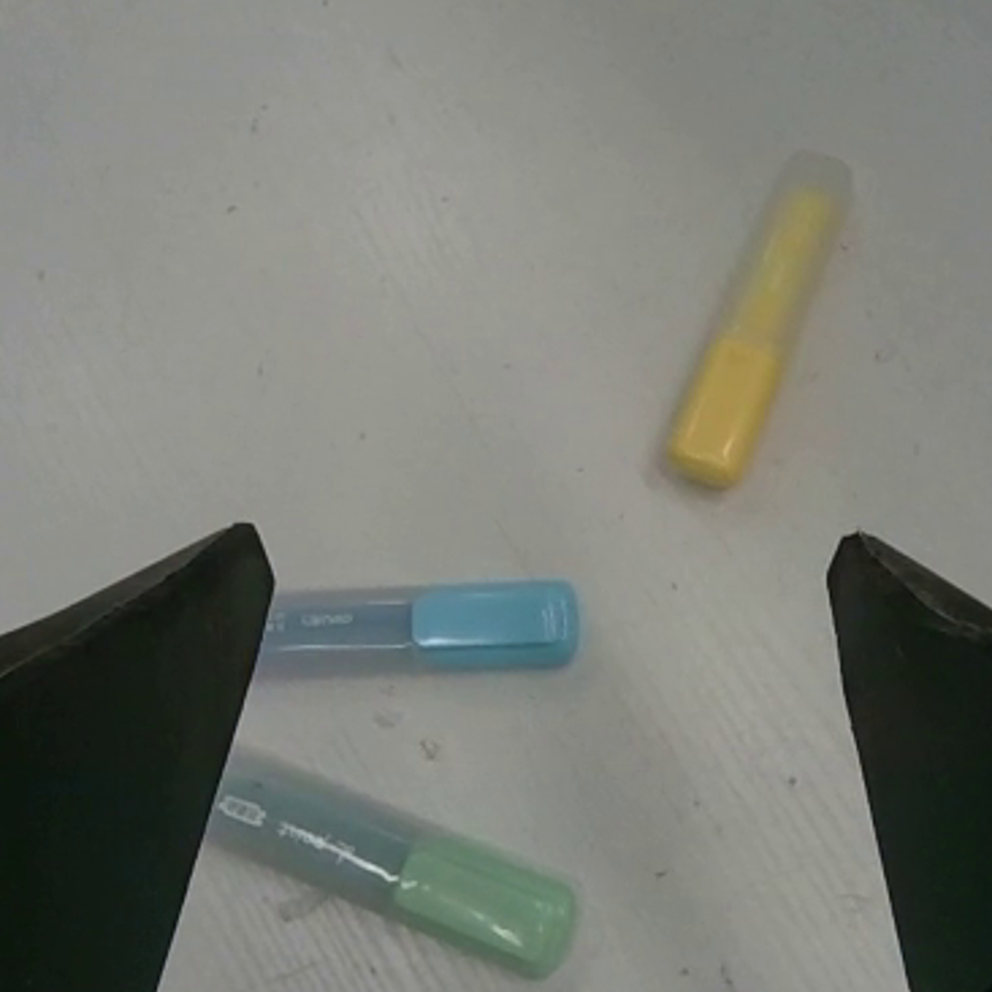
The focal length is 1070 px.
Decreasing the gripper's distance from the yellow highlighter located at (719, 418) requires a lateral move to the right.
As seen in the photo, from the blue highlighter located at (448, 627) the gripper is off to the right.
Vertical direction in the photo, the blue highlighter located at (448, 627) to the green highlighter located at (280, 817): down.
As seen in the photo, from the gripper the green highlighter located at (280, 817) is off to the left.
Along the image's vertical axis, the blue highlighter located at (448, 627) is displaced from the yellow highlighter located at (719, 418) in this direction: down.
